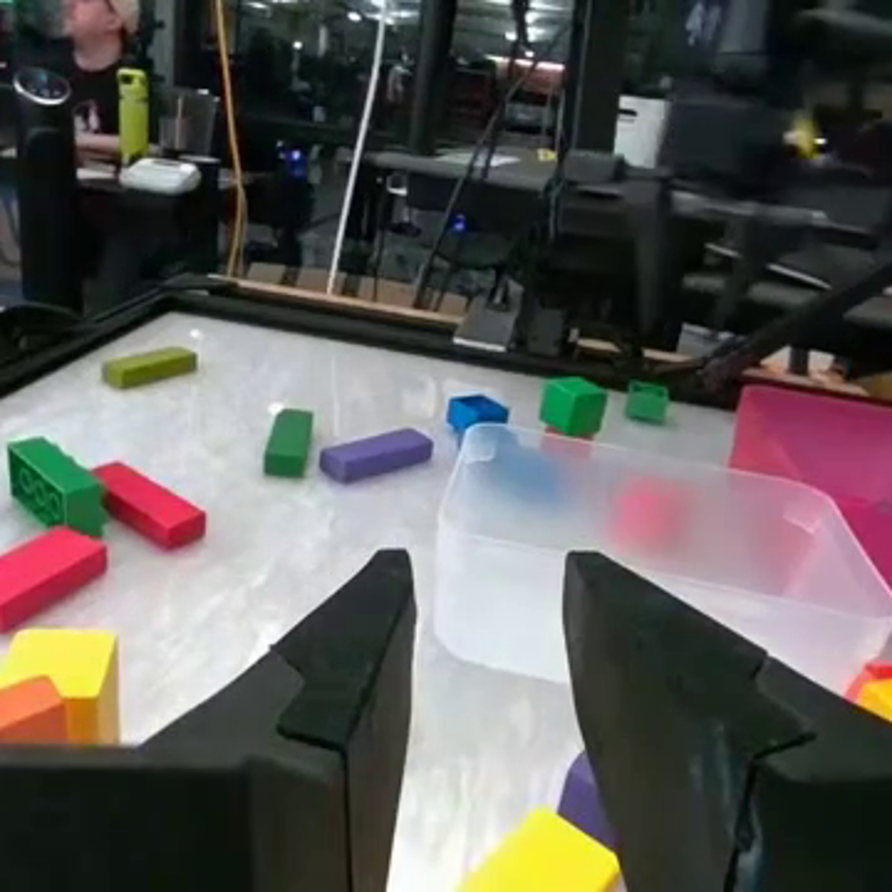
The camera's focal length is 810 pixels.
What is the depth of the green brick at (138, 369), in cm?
62.0
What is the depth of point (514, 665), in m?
0.355
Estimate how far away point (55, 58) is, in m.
2.067
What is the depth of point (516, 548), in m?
0.319
